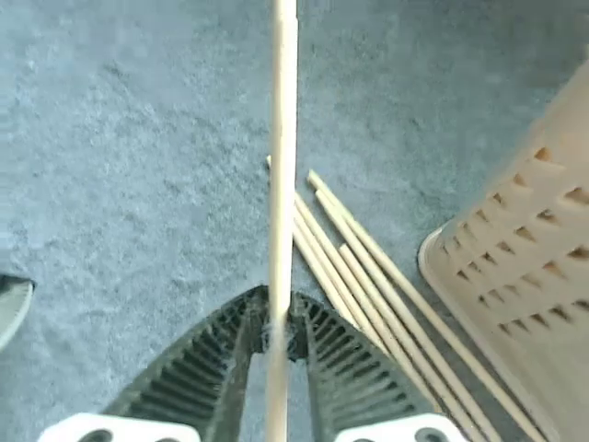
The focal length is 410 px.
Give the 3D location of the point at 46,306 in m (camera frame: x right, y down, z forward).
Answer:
(-0.146, 0.048, 0.234)

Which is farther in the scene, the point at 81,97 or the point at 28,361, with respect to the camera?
the point at 81,97

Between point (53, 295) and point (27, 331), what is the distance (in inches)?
0.91

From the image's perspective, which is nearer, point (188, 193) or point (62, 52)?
point (188, 193)

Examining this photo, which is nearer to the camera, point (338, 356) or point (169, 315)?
point (338, 356)

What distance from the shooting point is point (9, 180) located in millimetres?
260

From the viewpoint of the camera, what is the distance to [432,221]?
0.261 metres

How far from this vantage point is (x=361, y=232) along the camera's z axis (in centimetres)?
25.4

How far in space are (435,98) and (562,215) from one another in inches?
6.96

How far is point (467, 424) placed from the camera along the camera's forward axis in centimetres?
21.8

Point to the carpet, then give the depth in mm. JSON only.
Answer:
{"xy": [139, 137], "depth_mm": 274}

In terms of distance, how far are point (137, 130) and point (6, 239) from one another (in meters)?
0.101

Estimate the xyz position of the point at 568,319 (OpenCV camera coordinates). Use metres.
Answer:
(0.101, 0.038, 0.160)

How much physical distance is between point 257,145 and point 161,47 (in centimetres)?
10.5

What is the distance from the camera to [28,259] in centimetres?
24.3

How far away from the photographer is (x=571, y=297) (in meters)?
0.153

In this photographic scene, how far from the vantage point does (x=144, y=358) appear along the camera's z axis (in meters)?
0.227

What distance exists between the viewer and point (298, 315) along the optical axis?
11.3 cm
